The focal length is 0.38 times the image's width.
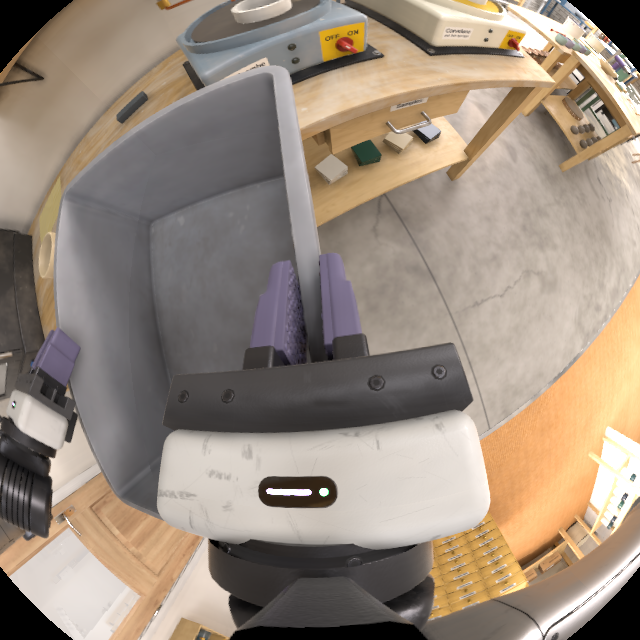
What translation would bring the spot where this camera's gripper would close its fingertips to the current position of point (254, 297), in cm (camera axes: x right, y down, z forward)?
(-8.1, -1.0, 17.9)

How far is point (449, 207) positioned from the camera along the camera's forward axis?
1077 millimetres

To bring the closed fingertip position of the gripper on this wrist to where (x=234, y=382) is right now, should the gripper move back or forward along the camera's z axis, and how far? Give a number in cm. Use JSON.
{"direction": "back", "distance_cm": 6.0}

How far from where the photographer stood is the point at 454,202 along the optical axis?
3.512ft

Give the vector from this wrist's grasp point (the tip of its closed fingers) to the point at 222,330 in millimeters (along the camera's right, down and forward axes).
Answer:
(-130, 34, 188)

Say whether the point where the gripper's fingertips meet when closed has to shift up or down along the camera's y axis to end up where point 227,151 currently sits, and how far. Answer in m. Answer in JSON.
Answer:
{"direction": "up", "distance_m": 0.166}

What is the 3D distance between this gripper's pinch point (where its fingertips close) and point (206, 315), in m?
0.24

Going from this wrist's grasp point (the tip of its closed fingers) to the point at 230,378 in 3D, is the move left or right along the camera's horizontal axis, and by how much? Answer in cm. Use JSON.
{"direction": "left", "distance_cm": 2.3}

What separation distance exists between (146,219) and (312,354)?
0.38 m

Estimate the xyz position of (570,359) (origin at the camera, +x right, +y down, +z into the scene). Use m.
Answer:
(1.764, 0.278, 1.045)

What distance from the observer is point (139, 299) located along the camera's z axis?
0.965 ft

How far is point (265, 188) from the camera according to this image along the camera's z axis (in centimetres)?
29.5

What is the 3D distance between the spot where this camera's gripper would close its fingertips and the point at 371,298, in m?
1.07

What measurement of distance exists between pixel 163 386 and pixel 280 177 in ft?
1.18

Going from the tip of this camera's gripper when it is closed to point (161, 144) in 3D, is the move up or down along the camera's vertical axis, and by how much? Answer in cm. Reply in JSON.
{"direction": "up", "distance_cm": 15.5}

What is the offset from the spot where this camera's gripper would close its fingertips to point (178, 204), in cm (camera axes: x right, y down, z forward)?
(-20.8, -15.4, 16.4)

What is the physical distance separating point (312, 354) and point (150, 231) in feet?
1.24

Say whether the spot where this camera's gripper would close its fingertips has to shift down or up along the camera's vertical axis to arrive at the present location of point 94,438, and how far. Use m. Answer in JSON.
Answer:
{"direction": "down", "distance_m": 0.157}

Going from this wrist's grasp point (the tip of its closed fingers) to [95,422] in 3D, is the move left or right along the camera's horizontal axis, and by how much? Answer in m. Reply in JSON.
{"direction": "left", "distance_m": 0.260}

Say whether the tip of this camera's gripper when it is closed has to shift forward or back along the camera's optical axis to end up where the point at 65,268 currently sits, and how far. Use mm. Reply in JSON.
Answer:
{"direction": "forward", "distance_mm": 34}
